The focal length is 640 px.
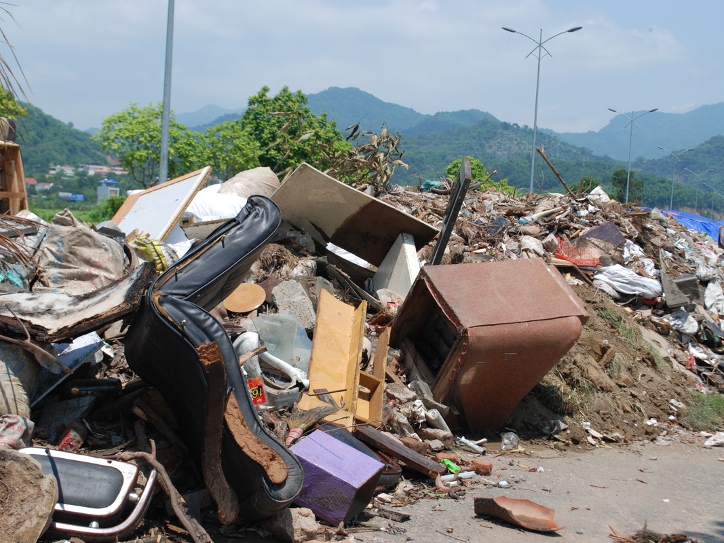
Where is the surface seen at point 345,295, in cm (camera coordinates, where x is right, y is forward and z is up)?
(-18, 700, -26)

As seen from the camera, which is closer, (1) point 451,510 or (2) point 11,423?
(2) point 11,423

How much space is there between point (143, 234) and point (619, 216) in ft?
24.9

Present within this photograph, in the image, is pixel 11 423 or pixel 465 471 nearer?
pixel 11 423

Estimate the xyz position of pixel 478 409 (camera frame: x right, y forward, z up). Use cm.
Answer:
(98, 540, -116)

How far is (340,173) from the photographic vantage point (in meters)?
10.2

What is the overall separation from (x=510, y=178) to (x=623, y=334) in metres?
69.6

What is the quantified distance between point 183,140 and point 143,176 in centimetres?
219

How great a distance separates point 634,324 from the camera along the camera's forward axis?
7.52 metres

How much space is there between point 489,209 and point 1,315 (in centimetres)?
922

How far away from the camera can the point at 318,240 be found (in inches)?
309

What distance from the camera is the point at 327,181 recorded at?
7.17 metres

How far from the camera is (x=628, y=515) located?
4.02 m

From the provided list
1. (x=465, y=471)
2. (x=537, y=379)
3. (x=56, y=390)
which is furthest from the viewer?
(x=537, y=379)

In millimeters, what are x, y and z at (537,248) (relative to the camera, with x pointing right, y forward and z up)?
(2448, 8975, 318)

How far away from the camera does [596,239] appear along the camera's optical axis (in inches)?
376

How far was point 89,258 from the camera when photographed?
5.06 metres

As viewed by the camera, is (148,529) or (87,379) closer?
(148,529)

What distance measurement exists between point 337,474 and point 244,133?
2157 centimetres

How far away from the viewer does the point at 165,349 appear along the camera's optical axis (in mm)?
3036

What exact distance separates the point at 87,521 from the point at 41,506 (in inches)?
8.3

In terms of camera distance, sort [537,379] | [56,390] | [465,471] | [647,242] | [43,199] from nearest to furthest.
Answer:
[56,390] → [465,471] → [537,379] → [647,242] → [43,199]

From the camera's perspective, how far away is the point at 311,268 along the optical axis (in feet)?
23.0
